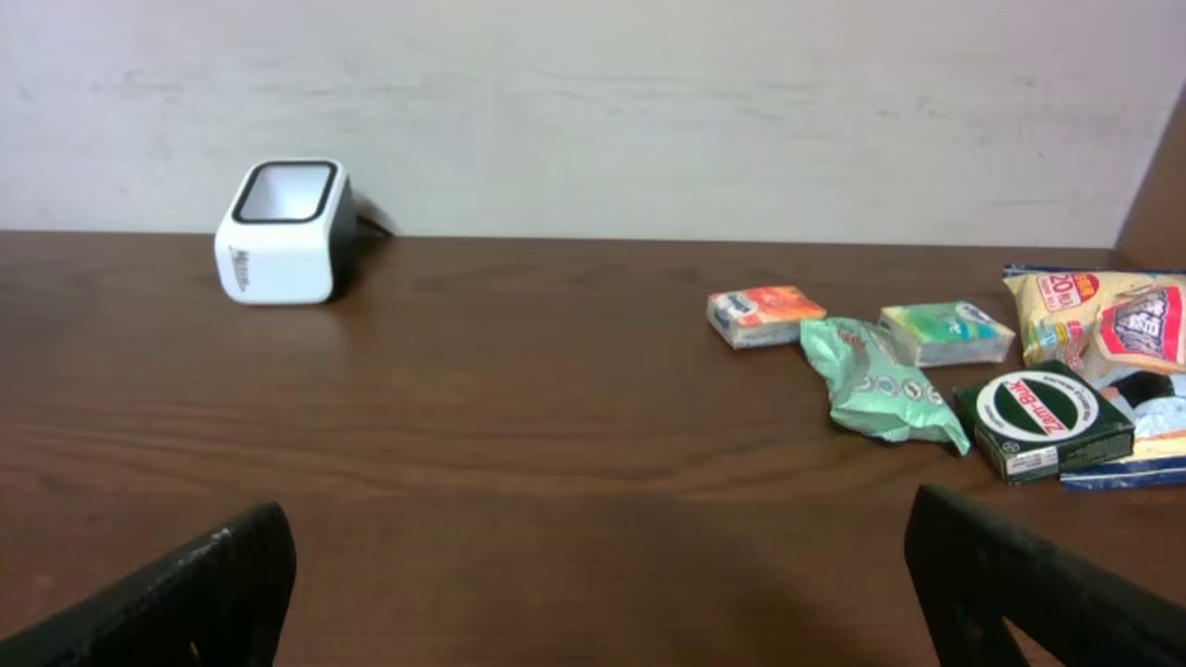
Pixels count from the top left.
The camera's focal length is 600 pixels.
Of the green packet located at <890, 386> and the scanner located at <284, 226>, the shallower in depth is the green packet.
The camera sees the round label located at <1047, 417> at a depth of 0.337 m.
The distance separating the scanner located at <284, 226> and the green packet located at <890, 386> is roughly 0.433 m.
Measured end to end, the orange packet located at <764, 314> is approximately 0.085 m.
